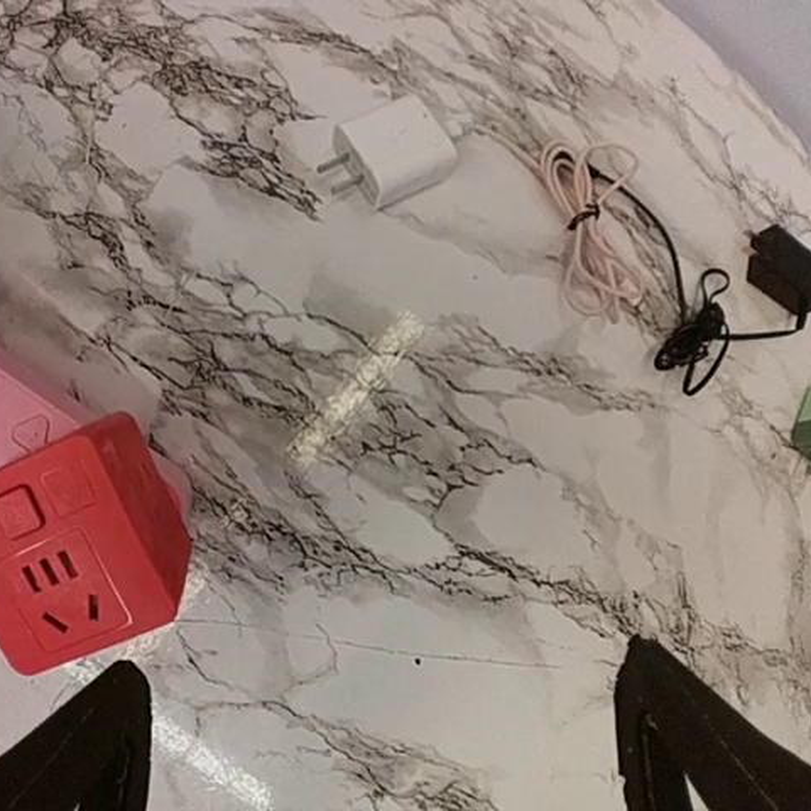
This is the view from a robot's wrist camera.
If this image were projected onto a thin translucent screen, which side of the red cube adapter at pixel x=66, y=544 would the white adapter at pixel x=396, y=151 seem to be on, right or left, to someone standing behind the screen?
left
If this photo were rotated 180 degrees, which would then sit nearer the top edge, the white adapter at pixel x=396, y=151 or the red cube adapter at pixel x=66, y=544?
the red cube adapter
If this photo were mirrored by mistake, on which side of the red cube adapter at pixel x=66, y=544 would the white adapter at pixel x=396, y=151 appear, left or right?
left
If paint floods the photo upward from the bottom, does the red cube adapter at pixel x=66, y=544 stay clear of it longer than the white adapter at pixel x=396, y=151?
no
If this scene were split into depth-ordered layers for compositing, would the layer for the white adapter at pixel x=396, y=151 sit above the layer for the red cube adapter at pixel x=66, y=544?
no
